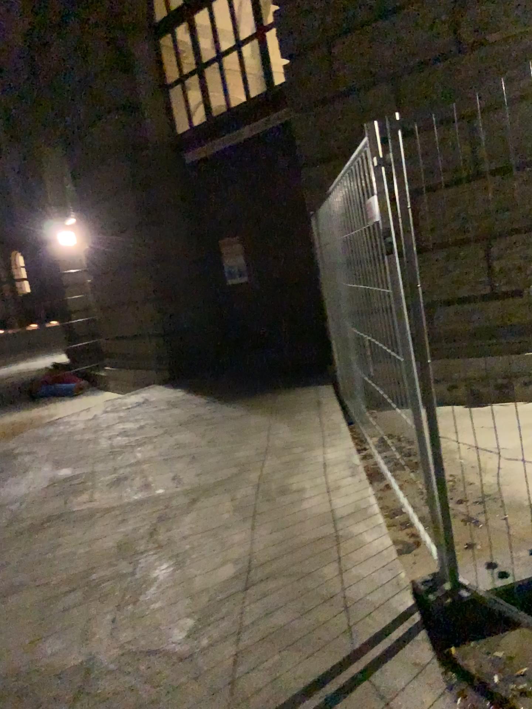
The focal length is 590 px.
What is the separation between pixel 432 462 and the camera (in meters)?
2.31

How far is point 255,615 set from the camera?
2.45 metres

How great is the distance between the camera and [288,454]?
4.26m

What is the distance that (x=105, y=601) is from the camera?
9.07 ft

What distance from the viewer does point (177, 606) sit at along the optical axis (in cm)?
262

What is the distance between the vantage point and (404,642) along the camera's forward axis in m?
2.16

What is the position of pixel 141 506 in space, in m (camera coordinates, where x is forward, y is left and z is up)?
(3.76, 0.79, -1.02)

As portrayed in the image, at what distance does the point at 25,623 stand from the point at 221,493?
1.37 metres

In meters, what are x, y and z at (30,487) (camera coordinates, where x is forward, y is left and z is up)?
(4.52, 1.79, -1.08)

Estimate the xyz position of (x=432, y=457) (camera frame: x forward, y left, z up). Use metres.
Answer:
(2.31, -0.65, -0.43)

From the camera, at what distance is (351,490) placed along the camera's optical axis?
350 centimetres

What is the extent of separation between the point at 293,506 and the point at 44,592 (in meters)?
1.37

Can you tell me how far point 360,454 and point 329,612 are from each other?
1693 mm

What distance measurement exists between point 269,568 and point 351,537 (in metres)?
0.45

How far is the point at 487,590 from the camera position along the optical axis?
2.20m

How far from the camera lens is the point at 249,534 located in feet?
10.3
